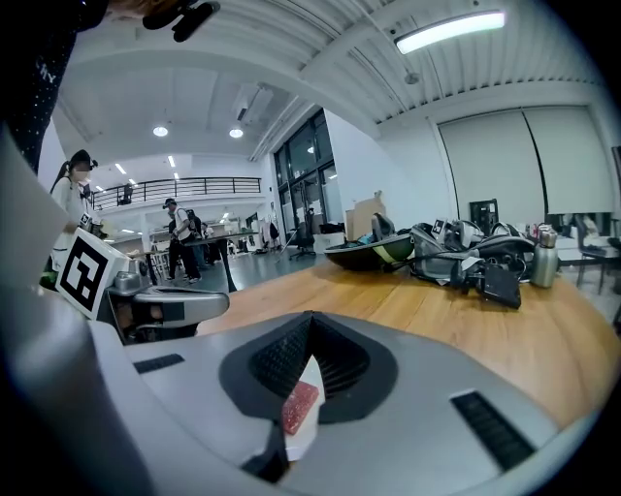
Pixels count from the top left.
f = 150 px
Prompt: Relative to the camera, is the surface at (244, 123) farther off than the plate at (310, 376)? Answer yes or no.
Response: yes

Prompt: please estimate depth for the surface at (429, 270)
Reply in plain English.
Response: That's 0.38m.

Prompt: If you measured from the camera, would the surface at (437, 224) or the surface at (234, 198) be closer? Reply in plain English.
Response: The surface at (437, 224).

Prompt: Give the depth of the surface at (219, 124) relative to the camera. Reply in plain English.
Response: 4.06m, roughly.

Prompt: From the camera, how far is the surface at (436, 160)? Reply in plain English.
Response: Its depth is about 1.90m.

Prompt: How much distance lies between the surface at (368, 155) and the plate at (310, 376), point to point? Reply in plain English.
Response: The distance is about 3.57m.

